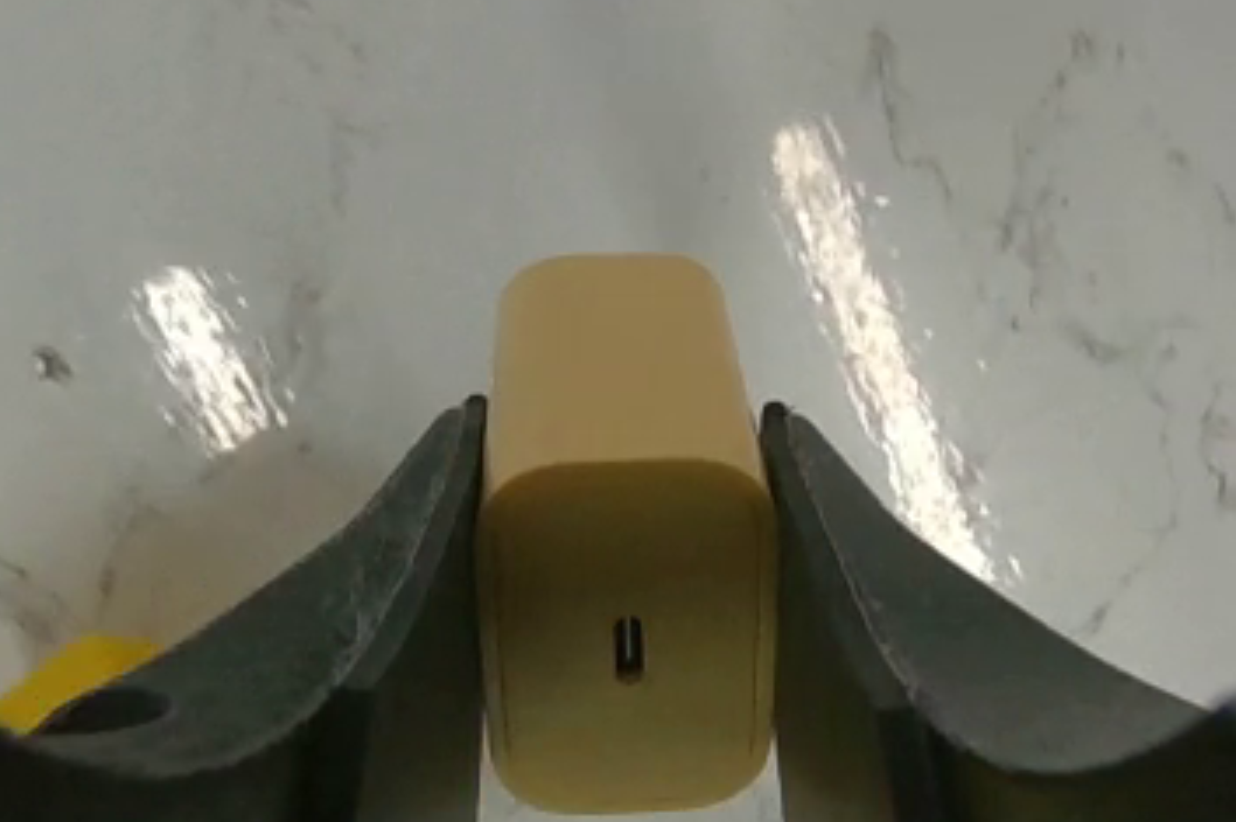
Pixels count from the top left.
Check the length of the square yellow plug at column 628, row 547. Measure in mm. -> Approximately 57 mm.
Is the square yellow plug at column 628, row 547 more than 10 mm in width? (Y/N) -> Y
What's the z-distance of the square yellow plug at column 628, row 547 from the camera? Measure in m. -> I'd say 0.113 m.
